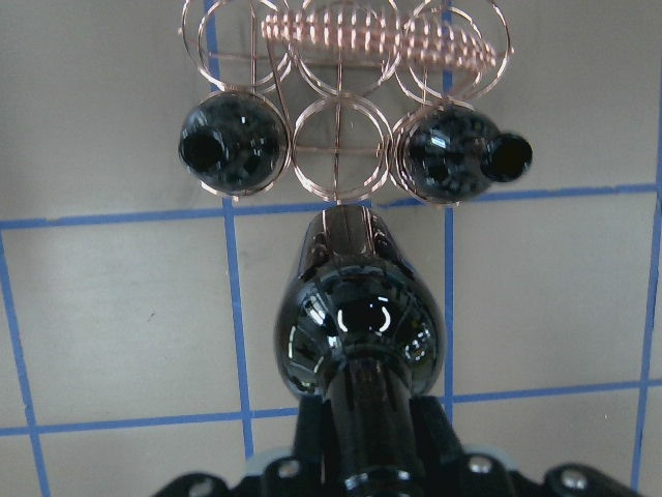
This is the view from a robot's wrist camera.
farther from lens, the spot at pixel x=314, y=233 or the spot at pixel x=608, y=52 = the spot at pixel x=608, y=52
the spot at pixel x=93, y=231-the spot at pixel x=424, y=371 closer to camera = the spot at pixel x=424, y=371
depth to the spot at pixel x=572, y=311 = 54.7 cm
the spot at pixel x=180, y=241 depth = 50.8 cm
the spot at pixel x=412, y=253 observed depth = 52.4 cm
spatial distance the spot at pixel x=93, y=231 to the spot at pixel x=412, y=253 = 34.0 cm
